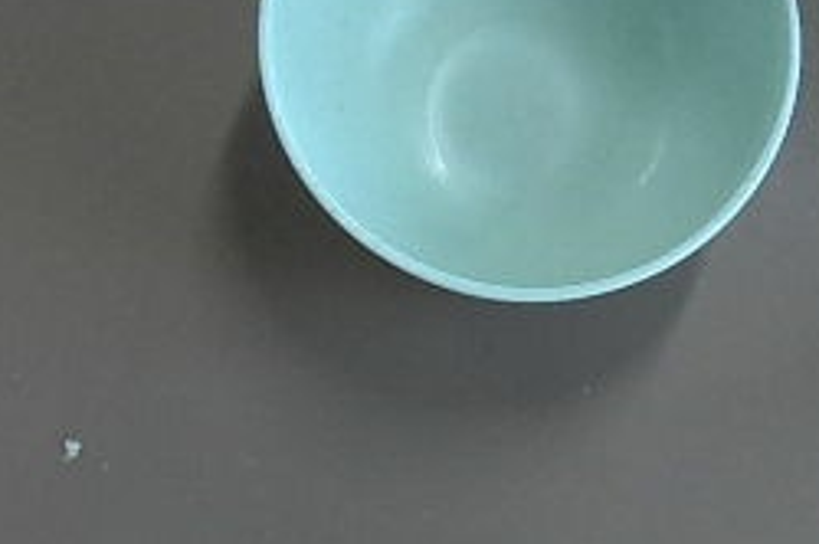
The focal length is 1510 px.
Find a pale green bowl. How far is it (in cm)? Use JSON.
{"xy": [535, 31], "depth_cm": 42.0}
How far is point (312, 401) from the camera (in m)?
0.416
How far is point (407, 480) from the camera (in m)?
0.414
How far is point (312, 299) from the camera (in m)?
0.419
